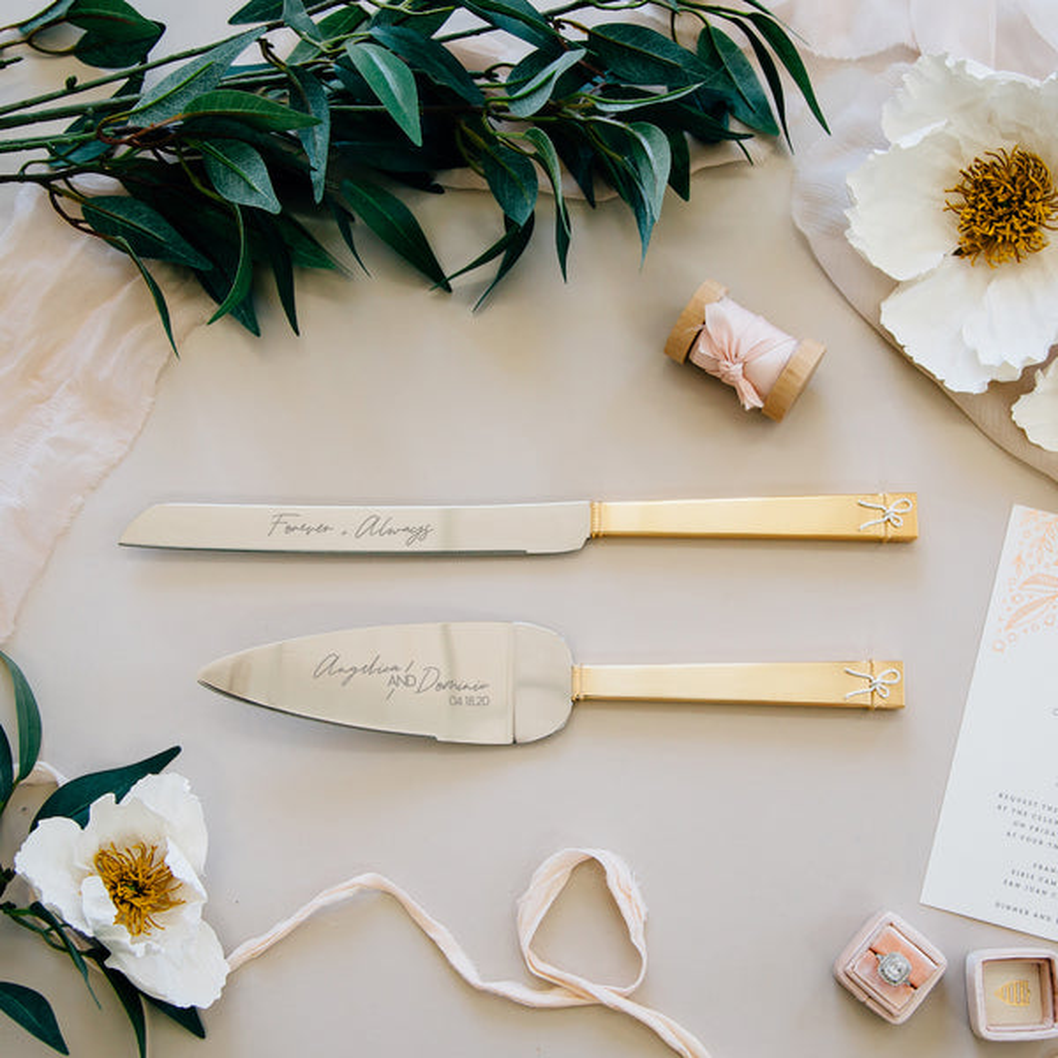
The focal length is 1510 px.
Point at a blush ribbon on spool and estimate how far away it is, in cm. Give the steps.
Location: (743, 351)
Opposite edges: (681, 312), (803, 388)
Size in the image = sqrt((803 - 681)^2 + (388 - 312)^2) = 144 px
Real size ≈ 6.3 cm
Depth = focal length * real size / size in the image = 1510 * 6.3 / 144 = 66.1 cm
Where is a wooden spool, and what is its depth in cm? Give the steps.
Location: (789, 371)
Opposite edges: (679, 314), (806, 385)
Size in the image = sqrt((806 - 679)^2 + (385 - 314)^2) = 145 px
Real size ≈ 6.4 cm
Depth = focal length * real size / size in the image = 1510 * 6.4 / 145 = 66.6 cm
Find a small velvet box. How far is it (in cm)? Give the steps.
Location: (889, 967)
Opposite edges: (856, 935), (924, 998)
Size in the image = sqrt((924 - 856)^2 + (998 - 935)^2) = 93 px
Real size ≈ 3.9 cm
Depth = focal length * real size / size in the image = 1510 * 3.9 / 93 = 63.3 cm
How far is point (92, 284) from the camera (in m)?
0.693
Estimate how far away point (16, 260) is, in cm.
68.3
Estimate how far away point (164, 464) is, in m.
0.693
